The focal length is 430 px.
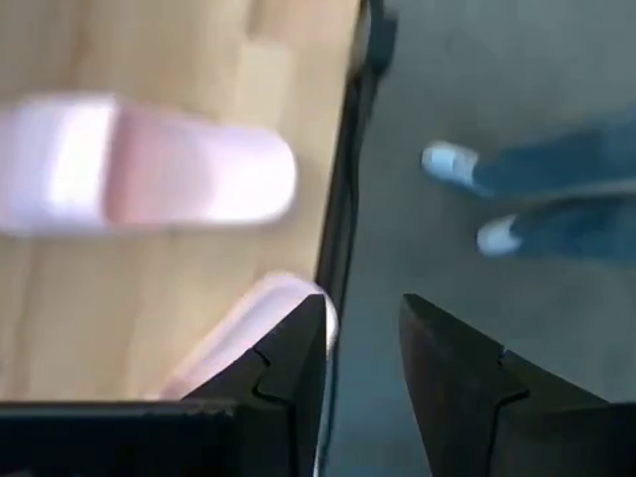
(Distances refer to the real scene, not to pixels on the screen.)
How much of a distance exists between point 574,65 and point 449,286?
2.814ft

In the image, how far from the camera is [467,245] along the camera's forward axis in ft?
4.236

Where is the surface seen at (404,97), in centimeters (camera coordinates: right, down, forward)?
(26.5, -42.8, 129.7)

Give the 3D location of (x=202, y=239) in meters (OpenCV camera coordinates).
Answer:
(-0.102, 0.001, 0.381)

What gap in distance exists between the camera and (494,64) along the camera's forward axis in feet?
4.419

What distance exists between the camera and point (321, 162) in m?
0.397

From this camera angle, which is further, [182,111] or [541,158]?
[541,158]

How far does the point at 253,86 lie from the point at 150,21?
101mm

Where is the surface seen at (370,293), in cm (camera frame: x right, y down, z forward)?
(15.3, 16.0, 124.4)

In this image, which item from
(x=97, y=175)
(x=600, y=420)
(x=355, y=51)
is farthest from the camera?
(x=355, y=51)

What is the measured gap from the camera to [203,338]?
0.383 m

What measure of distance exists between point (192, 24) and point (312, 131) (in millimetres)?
137

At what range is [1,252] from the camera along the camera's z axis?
1.165 ft

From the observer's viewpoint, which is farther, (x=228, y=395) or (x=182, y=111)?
(x=182, y=111)

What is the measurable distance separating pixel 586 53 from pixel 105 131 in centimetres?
159.8

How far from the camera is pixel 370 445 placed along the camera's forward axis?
1.217 meters

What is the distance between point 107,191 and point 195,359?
0.505ft

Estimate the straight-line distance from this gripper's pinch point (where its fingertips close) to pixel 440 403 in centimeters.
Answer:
3.3

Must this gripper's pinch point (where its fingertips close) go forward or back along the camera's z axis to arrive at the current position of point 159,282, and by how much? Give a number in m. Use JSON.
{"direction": "forward", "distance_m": 0.267}

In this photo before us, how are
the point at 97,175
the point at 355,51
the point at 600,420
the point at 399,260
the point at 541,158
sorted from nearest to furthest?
the point at 600,420
the point at 97,175
the point at 355,51
the point at 541,158
the point at 399,260

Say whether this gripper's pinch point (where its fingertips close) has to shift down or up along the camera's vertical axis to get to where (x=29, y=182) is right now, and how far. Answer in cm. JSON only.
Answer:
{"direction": "up", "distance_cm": 6.3}

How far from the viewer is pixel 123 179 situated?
1.097 feet

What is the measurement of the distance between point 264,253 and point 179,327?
0.322 ft

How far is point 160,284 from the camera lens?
0.376m

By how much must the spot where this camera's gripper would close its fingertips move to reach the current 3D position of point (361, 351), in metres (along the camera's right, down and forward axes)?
(0.111, 0.306, 1.120)

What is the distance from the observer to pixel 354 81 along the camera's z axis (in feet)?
1.285
